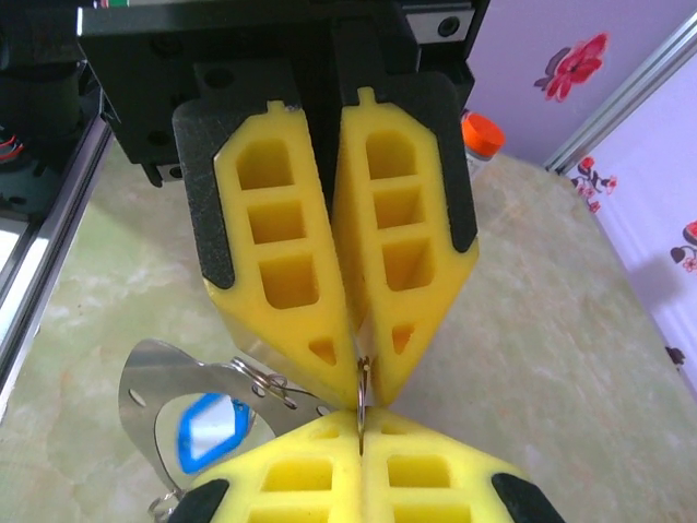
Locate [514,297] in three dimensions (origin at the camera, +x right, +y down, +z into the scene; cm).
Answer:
(19.5, 4.2, 49.8)

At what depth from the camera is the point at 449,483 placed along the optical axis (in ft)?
0.227

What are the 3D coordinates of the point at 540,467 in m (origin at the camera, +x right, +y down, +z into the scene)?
(0.170, 0.183, 0.372)

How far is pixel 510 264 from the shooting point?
53.5cm

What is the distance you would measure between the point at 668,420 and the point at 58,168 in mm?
672

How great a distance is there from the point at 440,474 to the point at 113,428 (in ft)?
0.835

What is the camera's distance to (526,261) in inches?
21.83

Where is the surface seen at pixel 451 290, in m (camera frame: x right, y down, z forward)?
(0.022, 0.006, 0.089)

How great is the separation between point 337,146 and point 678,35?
2.685 ft

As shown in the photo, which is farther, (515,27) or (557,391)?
(515,27)

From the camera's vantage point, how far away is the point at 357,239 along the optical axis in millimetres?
89

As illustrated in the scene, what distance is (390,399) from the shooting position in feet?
0.287

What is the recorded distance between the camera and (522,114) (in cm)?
75.4

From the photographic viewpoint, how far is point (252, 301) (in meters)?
0.082

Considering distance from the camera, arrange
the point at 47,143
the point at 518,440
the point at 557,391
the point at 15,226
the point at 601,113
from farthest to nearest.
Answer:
the point at 601,113
the point at 557,391
the point at 518,440
the point at 47,143
the point at 15,226

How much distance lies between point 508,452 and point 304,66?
37.3 centimetres

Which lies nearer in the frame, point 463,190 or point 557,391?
point 463,190

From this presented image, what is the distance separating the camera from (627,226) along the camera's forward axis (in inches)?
27.19

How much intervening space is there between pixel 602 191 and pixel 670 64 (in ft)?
0.700

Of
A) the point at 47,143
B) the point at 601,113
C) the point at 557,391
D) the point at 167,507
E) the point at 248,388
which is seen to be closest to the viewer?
the point at 248,388

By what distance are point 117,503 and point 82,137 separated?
29.4cm

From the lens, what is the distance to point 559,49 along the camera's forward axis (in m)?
0.664

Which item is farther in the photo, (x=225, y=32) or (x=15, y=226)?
(x=15, y=226)
